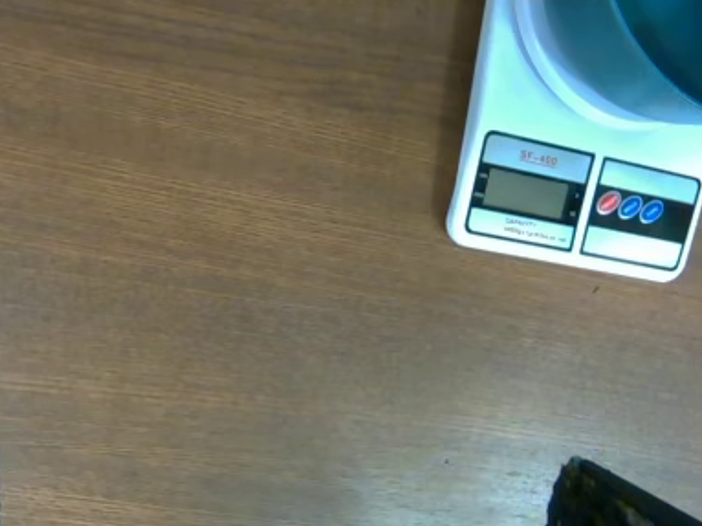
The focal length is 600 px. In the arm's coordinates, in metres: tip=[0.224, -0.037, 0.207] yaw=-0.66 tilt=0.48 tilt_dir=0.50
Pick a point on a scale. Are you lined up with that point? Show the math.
Scale: at (581, 175)
Going straight down, the gripper lands at: (195, 332)
Error right in the picture ≈ 0.211 m
Error up in the picture ≈ 0.088 m
Picture right, in the arm's axes = (cos(yaw), sin(yaw)) = (cos(-0.66), sin(-0.66)) = (0.790, -0.613)
Picture up, in the arm's axes = (-sin(yaw), cos(yaw)) = (0.613, 0.790)
Move = error right * picture right + error up * picture up = 0.211 * (0.790, -0.613) + 0.088 * (0.613, 0.790) = (0.221, -0.060) m
Goal = tip + move = (0.224, -0.037) + (0.221, -0.060) = (0.445, -0.097) m
Length of the move = sqrt(0.221^2 + (-0.060)^2) = 0.229 m
Lined up (within 0.02 m)? 0.229 >= 0.02, so no
